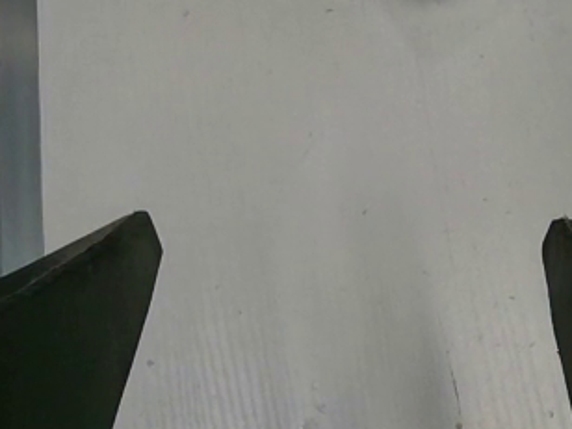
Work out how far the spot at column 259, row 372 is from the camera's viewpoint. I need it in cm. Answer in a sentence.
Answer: That's 28.9 centimetres.
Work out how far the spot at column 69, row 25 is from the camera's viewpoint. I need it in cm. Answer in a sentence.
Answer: That's 34.3 centimetres.
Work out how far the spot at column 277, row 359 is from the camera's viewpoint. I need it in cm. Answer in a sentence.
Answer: That's 28.9 centimetres.
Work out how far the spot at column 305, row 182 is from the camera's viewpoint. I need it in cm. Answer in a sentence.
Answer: That's 30.5 centimetres.
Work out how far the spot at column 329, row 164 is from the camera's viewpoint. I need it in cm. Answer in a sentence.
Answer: That's 30.6 centimetres.
